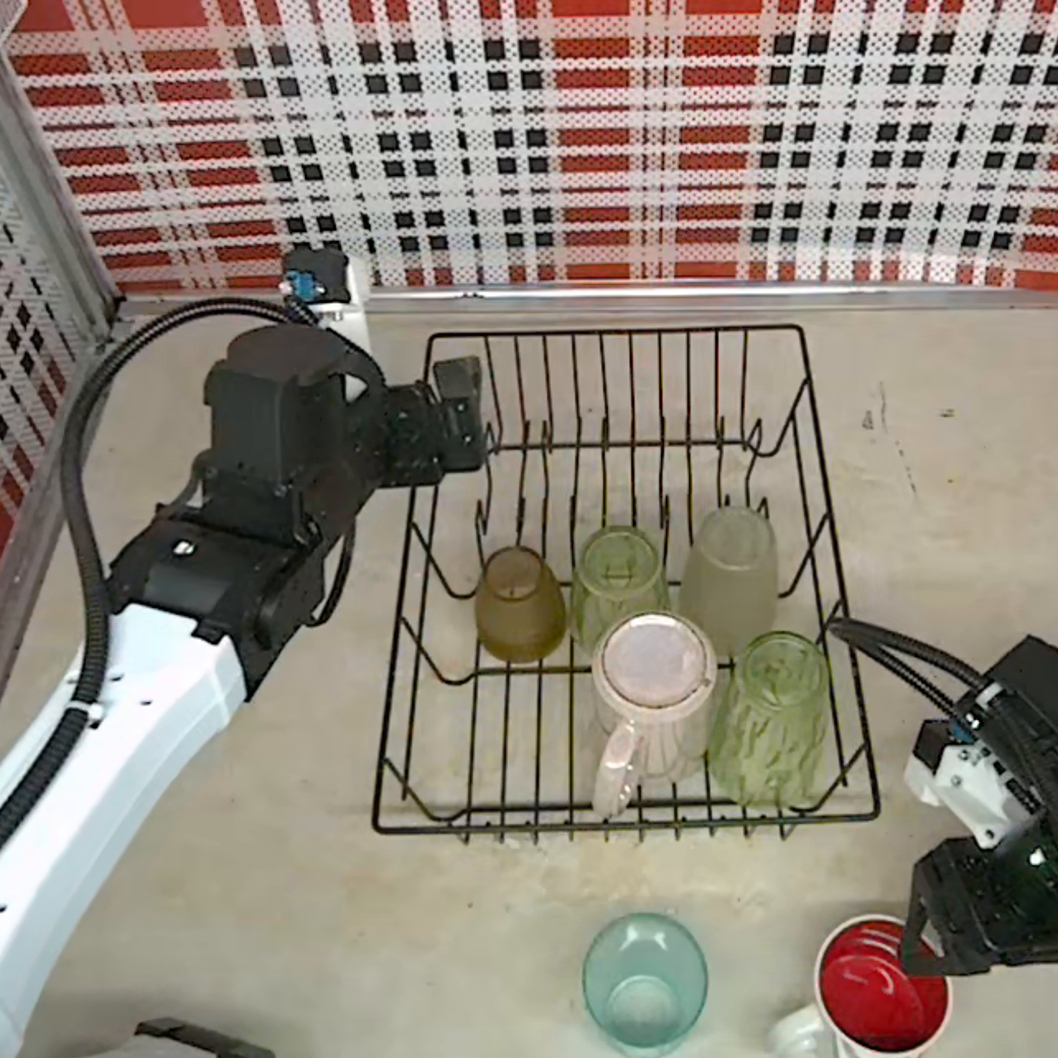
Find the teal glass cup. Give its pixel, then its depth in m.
(645, 978), 0.816 m
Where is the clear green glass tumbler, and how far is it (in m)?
(773, 711), 0.786 m
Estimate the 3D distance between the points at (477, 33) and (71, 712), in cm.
73.0
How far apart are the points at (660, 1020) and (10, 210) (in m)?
0.896
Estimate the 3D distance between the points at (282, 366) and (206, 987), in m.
0.507
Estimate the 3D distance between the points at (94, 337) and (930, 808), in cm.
95.5
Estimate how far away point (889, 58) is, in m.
1.081
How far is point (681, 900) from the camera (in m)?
0.858
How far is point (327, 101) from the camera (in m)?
1.105
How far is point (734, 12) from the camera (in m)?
1.038
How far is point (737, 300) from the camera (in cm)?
131.4
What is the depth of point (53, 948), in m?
0.453
